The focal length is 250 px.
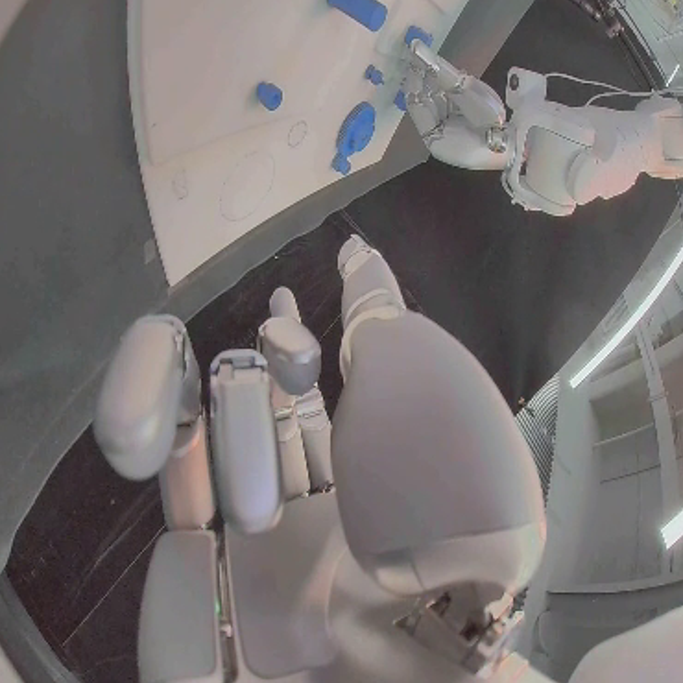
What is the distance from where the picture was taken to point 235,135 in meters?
0.151

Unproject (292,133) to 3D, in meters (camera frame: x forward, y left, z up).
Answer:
(0.199, 0.047, 0.154)

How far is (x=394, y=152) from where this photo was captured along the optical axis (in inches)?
17.14

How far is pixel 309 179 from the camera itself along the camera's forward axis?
0.282 metres

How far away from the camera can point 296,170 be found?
246mm

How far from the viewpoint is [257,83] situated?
0.119m

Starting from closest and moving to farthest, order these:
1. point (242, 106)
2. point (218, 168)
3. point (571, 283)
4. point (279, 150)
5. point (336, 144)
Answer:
1. point (242, 106)
2. point (218, 168)
3. point (279, 150)
4. point (336, 144)
5. point (571, 283)

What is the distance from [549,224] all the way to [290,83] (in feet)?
3.598

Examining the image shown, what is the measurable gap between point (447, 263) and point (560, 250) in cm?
51.4

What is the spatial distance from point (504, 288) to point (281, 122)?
104.8 cm

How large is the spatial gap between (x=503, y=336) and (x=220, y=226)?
1.149m

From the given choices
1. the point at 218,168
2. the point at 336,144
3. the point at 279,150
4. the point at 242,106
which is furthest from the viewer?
the point at 336,144

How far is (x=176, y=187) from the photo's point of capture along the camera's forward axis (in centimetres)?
13.9

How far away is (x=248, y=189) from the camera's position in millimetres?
205

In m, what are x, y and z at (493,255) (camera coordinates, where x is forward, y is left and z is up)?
(0.886, -0.625, 0.286)

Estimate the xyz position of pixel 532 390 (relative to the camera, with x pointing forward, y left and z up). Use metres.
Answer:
(1.033, -0.972, -0.201)

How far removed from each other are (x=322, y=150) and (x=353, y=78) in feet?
0.249

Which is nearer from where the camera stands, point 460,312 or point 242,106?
point 242,106

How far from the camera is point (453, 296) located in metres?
0.991

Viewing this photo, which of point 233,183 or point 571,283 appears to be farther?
point 571,283

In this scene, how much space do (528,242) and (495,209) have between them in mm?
184

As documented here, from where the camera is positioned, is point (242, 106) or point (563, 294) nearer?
point (242, 106)

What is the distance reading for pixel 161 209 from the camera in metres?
0.141
